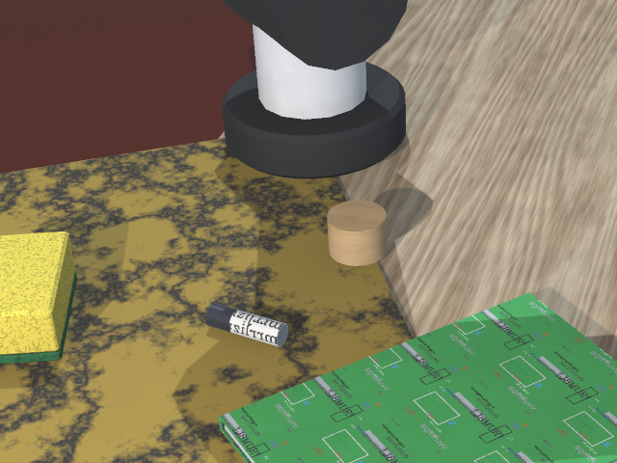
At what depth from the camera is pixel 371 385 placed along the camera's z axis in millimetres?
753

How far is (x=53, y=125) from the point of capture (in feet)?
10.15

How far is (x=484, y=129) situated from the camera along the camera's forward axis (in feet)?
3.33

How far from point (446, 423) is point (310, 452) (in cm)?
7.4

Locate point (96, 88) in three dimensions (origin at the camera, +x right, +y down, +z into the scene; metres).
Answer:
(-0.504, -0.341, 3.243)

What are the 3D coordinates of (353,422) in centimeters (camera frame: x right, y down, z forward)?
(2.4, 10.2, 72.7)

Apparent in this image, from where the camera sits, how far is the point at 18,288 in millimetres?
805

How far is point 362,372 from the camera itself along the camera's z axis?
762 millimetres

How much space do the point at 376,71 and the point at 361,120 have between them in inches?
3.02

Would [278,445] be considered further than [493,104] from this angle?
No

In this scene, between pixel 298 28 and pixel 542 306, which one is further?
pixel 298 28

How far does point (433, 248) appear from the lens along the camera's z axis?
886 millimetres

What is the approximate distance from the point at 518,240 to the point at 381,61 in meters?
0.29

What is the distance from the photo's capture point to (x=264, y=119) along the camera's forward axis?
38.21 inches

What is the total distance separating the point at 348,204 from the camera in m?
0.88

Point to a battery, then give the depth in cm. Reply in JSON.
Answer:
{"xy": [247, 324], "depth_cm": 80.3}

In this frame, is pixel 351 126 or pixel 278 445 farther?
pixel 351 126

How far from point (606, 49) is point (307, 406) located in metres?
0.51
